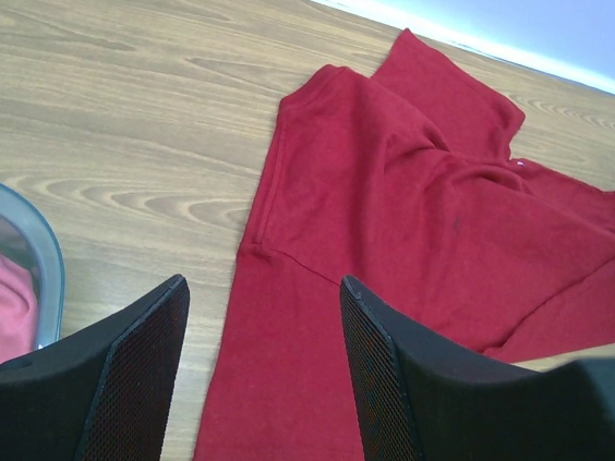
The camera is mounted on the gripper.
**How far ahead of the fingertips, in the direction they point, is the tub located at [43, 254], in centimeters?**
Roughly 6.8 cm ahead of the tips.

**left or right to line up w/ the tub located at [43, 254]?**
For the tub located at [43, 254], it's left.

